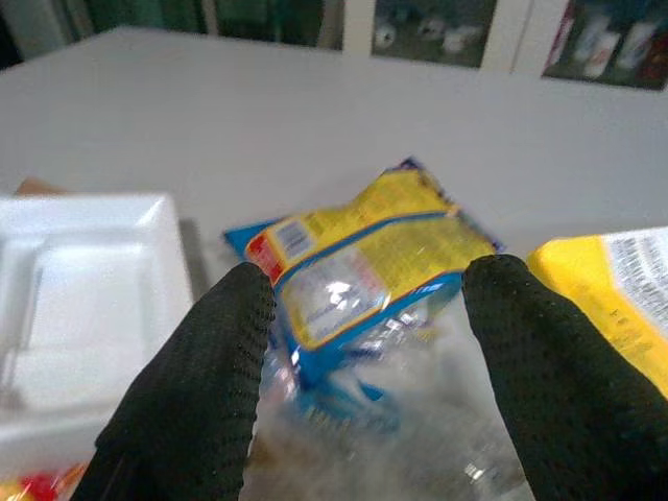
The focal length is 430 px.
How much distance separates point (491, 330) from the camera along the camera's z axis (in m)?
0.091

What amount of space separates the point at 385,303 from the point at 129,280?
13.9cm

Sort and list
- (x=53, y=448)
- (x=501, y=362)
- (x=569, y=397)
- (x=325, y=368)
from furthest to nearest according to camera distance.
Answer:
(x=325, y=368) > (x=53, y=448) > (x=501, y=362) > (x=569, y=397)

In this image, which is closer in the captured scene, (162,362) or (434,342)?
(162,362)

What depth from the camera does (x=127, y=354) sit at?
0.642ft

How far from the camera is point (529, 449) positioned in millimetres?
75

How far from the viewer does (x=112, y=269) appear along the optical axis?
235mm

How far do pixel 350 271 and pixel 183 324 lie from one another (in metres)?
0.134

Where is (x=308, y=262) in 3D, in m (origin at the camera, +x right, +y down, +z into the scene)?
(-0.013, 0.007, 0.211)

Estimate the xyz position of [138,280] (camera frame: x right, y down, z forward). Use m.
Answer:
(-0.107, 0.017, 0.230)

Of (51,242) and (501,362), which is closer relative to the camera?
(501,362)

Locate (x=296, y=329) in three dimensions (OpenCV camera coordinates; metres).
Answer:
(-0.018, 0.038, 0.199)

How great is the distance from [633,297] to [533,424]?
0.185 metres

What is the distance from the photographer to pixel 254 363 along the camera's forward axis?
0.272 ft

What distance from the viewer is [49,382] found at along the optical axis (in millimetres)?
183

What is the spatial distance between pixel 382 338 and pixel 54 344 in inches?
6.09

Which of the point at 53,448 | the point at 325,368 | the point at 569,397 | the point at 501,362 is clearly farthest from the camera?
the point at 325,368

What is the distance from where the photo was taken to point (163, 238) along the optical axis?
235 millimetres

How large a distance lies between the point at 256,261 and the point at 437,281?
9.4cm

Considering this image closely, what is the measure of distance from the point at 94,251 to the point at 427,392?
0.197m

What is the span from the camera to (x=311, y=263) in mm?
211

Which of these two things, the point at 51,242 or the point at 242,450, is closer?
the point at 242,450

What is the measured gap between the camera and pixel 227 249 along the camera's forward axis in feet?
0.879
